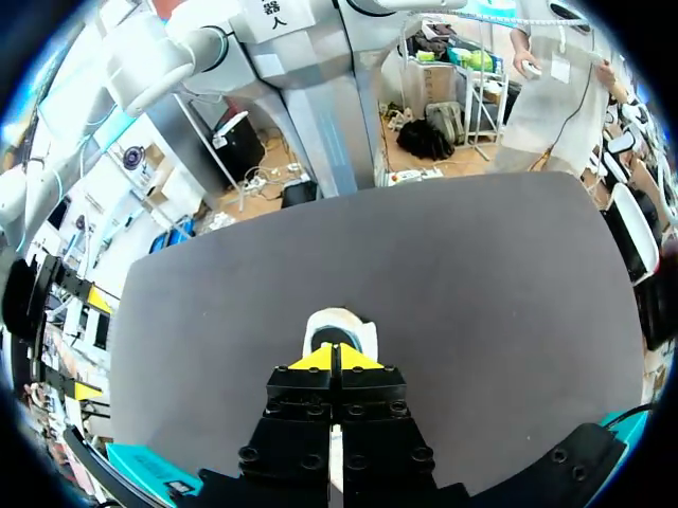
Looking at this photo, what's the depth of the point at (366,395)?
around 68 mm
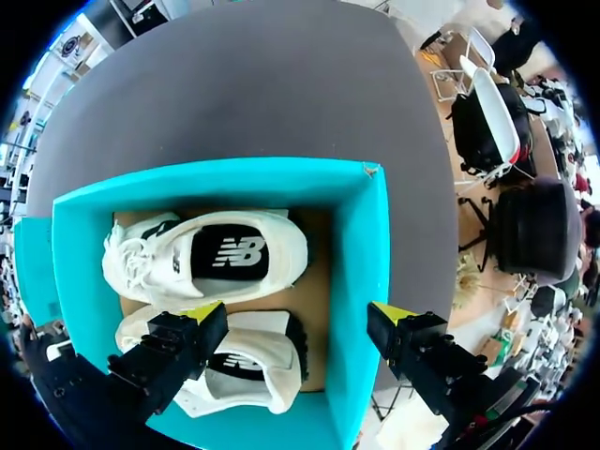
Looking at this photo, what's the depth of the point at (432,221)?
around 260 mm
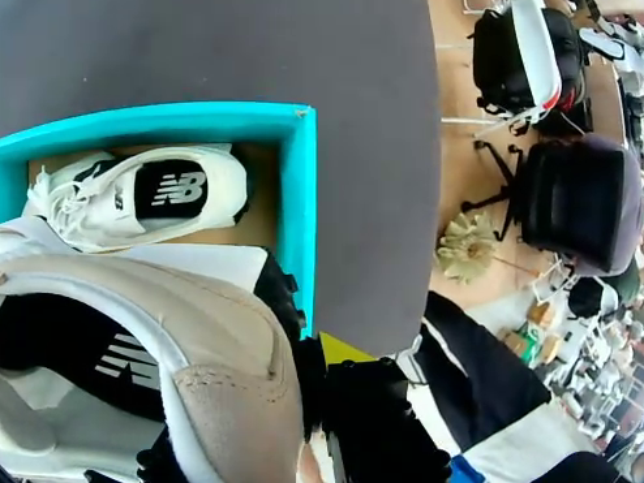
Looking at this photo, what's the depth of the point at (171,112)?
around 145 mm
